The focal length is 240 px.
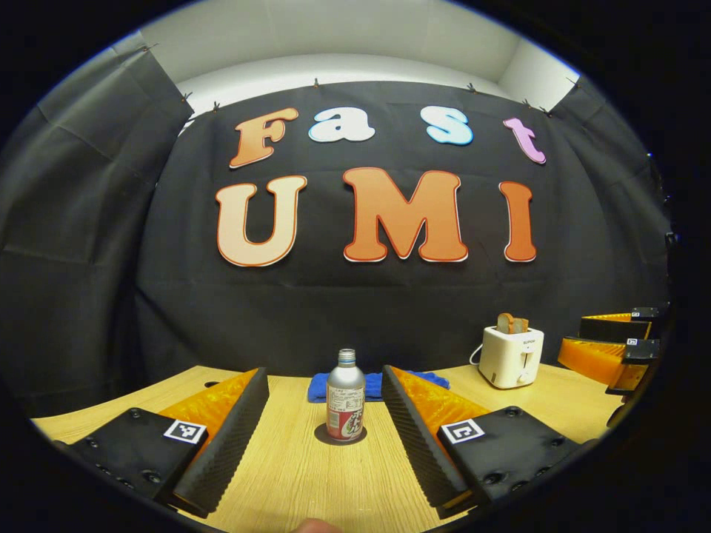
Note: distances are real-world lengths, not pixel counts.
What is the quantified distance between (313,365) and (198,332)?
0.38 m

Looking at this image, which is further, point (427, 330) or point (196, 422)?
point (427, 330)

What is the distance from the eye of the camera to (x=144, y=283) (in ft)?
1.87

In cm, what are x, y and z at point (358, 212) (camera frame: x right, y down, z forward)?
(1.0, -16.9, 63.6)

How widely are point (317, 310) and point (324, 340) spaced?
9.9cm

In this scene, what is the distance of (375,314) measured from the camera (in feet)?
2.04

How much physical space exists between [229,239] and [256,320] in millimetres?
290

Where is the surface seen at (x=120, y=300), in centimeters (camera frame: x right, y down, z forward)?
(-74.0, 12.3, 46.5)

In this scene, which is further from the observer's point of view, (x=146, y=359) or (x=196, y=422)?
(x=146, y=359)

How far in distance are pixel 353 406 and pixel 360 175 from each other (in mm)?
645

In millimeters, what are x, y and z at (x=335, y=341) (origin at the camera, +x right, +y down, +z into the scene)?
(-51, 233, 614)

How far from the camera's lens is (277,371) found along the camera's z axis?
23.76 inches

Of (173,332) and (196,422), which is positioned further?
(173,332)

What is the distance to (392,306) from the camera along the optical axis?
0.62m

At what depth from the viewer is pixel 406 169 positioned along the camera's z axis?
2.191 ft

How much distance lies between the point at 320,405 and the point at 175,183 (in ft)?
3.19

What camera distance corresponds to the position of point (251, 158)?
0.70 m

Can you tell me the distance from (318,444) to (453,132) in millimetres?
1087

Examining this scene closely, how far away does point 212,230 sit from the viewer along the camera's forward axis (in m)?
0.65

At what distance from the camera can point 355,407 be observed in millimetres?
288

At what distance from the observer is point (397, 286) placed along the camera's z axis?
24.59 inches
